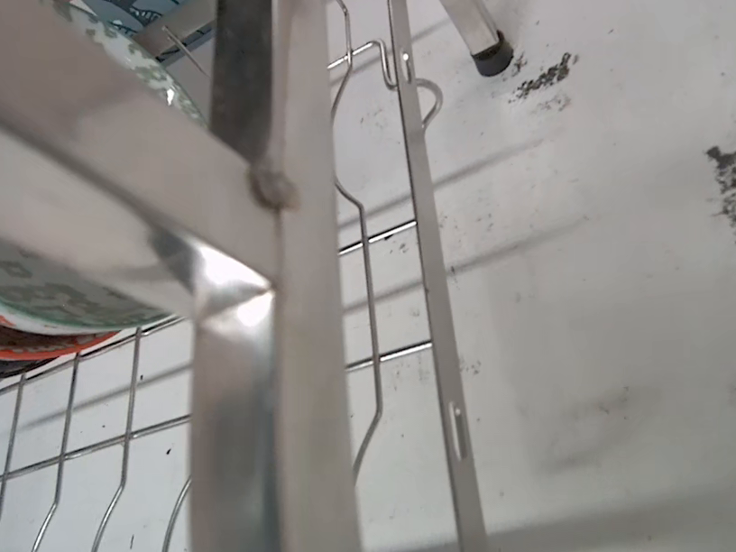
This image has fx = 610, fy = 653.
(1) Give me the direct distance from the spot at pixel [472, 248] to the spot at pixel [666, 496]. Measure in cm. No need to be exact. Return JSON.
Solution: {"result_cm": 10}
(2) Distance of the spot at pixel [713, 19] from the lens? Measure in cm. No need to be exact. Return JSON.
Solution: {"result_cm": 21}
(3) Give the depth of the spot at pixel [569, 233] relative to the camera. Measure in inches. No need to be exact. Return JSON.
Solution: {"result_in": 8}
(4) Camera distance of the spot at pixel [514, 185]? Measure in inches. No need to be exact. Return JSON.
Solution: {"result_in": 9}
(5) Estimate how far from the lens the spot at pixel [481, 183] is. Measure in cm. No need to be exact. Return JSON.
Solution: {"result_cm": 24}
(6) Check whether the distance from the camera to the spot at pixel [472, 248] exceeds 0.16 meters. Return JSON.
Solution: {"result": true}
